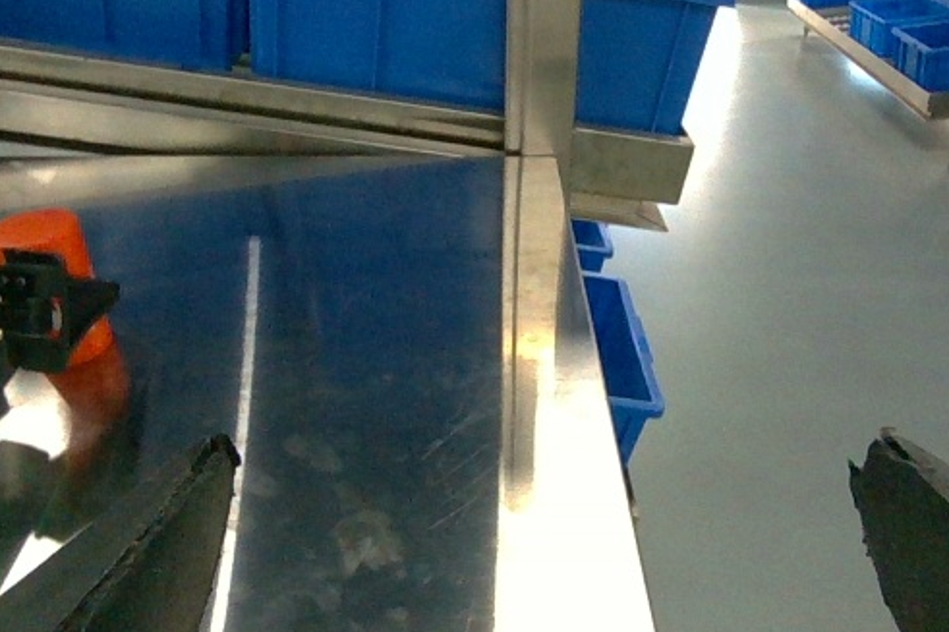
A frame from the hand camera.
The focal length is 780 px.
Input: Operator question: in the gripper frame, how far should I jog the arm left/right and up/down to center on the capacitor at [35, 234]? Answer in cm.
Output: left by 25.1 centimetres, then down by 11.9 centimetres
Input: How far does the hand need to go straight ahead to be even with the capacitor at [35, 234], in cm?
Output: approximately 30.1 centimetres
